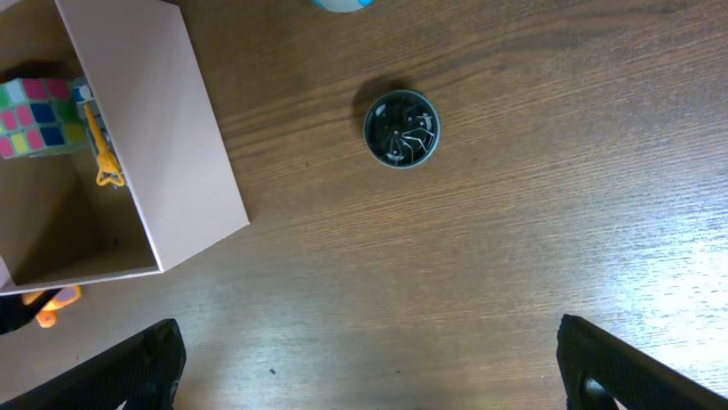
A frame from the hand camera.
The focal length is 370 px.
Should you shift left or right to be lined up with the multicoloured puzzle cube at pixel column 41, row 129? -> left
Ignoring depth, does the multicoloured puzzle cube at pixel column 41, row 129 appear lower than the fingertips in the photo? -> no
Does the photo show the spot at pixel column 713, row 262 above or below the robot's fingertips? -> above
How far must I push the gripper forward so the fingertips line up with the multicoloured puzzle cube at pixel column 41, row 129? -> 231 millimeters
